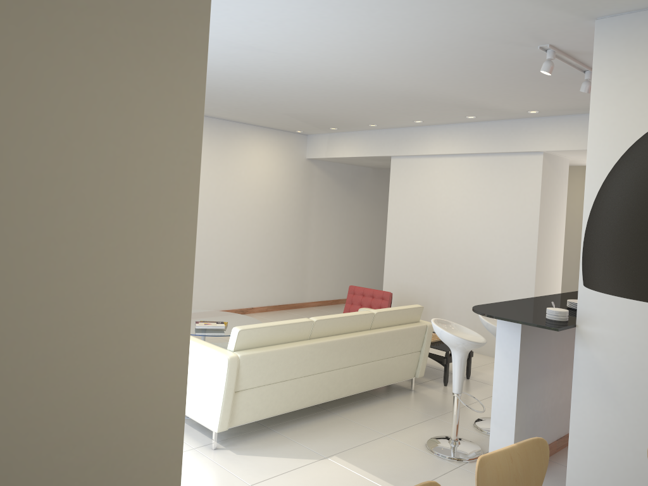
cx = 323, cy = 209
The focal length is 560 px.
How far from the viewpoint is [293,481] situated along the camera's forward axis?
379 centimetres

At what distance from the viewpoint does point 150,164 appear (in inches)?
76.4

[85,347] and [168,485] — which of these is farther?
[168,485]

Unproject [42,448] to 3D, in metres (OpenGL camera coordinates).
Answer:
(-0.87, -0.74, -1.73)

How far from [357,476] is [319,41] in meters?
3.28

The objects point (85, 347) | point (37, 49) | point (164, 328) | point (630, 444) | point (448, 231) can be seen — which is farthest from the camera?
point (448, 231)

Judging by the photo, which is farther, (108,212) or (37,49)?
(108,212)

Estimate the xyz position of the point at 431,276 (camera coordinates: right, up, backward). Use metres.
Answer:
(1.59, -0.99, -8.31)

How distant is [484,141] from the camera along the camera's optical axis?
769cm

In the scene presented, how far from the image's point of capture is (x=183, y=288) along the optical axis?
205 centimetres

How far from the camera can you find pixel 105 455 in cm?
187

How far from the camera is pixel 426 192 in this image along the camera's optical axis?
27.7 feet

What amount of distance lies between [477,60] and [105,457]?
4100 millimetres

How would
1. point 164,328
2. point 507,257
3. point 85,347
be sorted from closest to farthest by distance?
point 85,347, point 164,328, point 507,257

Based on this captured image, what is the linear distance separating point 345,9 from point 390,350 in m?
3.22

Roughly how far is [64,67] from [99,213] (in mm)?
466

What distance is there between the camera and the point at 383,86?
234 inches

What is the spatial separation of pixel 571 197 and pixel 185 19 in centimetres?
971

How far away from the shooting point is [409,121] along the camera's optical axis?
806 centimetres

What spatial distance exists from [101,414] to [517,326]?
3.07 metres

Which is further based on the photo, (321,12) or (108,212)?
(321,12)

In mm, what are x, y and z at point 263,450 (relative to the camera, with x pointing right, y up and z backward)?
(-457, -1822, -4235)

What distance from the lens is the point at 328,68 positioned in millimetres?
5328
